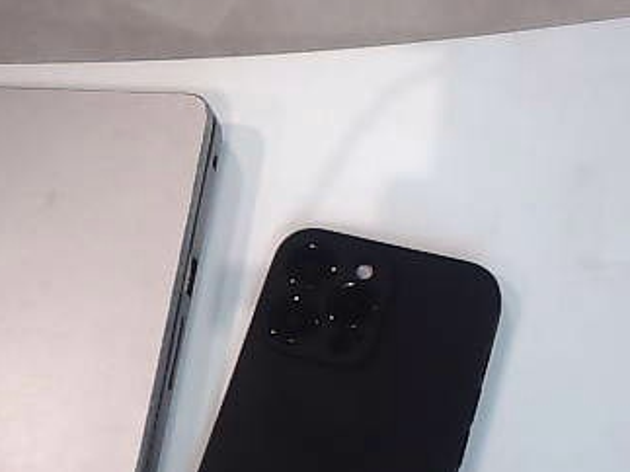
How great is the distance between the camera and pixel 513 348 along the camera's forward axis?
0.285 meters

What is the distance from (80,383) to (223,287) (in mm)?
58

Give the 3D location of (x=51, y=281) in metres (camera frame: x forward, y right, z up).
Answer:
(0.312, -0.090, -0.016)

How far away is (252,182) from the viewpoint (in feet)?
1.088

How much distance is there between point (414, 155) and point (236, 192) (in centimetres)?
6.7

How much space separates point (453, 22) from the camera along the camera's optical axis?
45.16 inches

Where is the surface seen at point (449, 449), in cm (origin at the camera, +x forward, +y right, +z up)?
(26.5, 4.1, -6.5)

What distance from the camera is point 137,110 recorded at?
0.329m

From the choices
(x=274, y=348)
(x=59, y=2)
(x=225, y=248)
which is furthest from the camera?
(x=59, y=2)

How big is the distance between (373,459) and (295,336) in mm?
50

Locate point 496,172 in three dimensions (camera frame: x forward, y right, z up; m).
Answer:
(0.311, 0.064, 0.022)

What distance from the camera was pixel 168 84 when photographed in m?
0.353

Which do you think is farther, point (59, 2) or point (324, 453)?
point (59, 2)

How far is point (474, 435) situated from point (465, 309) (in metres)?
0.041

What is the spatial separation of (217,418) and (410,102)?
0.134m

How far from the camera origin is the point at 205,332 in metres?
0.312

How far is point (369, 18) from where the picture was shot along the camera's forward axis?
1179 mm

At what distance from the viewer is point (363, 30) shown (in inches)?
46.26

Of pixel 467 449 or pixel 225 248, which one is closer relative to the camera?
pixel 467 449

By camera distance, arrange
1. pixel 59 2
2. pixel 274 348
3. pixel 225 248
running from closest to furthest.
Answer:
1. pixel 274 348
2. pixel 225 248
3. pixel 59 2

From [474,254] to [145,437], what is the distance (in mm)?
125

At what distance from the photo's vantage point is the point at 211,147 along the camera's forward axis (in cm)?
32.5

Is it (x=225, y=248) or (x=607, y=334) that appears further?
(x=225, y=248)
